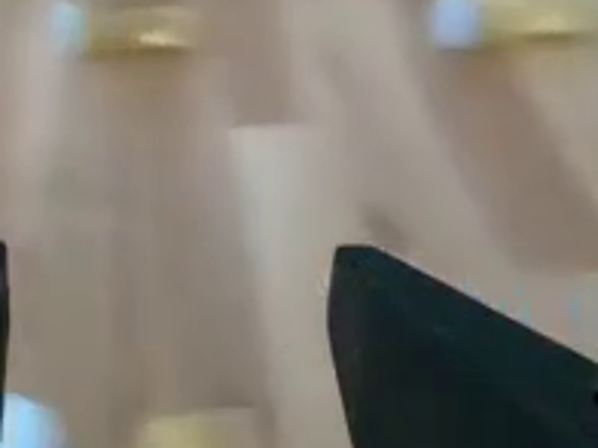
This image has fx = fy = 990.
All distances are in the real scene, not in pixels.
Question: The spot at (x=221, y=190) from the spot at (x=90, y=211), distance?
Answer: 5.5 cm

Question: The spot at (x=431, y=47) from the spot at (x=19, y=224), distance?
Answer: 20.9 cm

Question: The spot at (x=35, y=62) from the spot at (x=166, y=111), distance?
Answer: 8.1 cm

Question: Looking at this photo, would you say the spot at (x=35, y=62) is nearer to the camera than the spot at (x=19, y=224)?
Answer: no

